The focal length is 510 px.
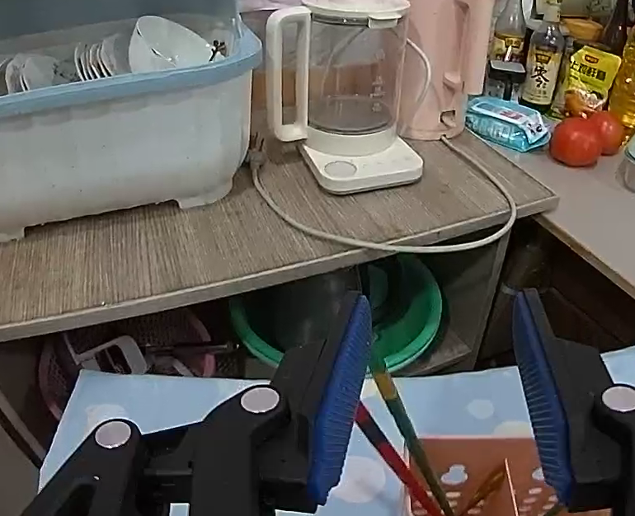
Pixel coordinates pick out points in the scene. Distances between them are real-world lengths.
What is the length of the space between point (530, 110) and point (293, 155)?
448mm

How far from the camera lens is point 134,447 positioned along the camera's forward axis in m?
0.076

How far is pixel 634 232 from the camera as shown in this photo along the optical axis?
60.2 centimetres

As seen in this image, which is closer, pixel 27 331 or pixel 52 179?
pixel 27 331

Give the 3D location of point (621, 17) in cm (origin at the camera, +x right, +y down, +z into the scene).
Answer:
(68.5, -54.6, 91.6)

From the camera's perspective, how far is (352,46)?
57.1cm

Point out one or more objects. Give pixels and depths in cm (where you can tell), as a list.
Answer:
- blue dish rack [92, 131]: 46.8 cm
- pink kettle [439, 63]: 66.7 cm
- wooden shelf [192, 262]: 52.5 cm
- glass kettle [347, 97]
- red chopstick [382, 441]

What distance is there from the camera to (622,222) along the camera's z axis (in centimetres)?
62.1

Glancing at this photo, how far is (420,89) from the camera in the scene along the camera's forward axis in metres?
0.695

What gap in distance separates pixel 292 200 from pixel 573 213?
38.7 centimetres

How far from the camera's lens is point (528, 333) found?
0.101 m

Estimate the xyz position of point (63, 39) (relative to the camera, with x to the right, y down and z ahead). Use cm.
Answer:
(-38.7, -28.6, 62.2)

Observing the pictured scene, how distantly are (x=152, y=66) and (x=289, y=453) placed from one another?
1.876 ft

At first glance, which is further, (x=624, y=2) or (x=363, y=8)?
(x=624, y=2)

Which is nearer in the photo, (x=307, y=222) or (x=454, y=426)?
(x=454, y=426)

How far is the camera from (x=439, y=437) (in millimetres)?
272

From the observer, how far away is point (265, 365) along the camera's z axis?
0.733 meters

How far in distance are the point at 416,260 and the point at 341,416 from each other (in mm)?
809
